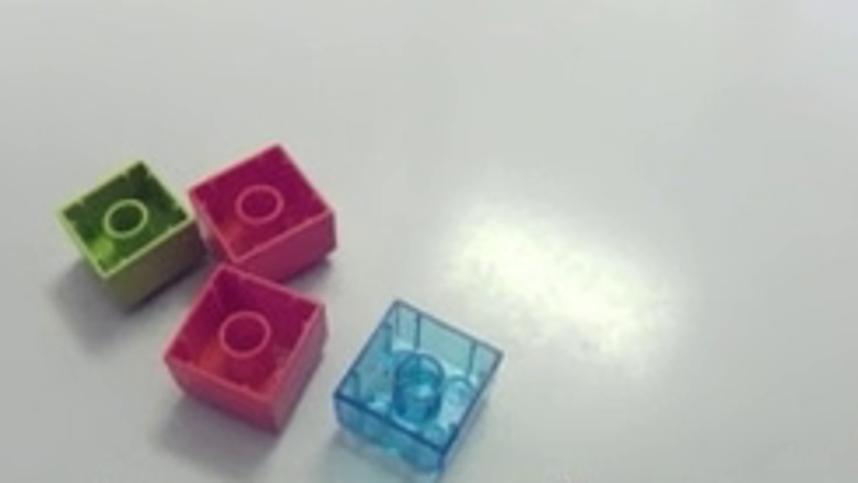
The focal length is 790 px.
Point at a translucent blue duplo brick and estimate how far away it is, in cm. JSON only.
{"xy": [425, 369], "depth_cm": 19.9}
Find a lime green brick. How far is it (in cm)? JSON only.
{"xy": [131, 225], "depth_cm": 23.3}
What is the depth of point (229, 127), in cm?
26.9
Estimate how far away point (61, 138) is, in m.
0.272
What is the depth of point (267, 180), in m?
0.236
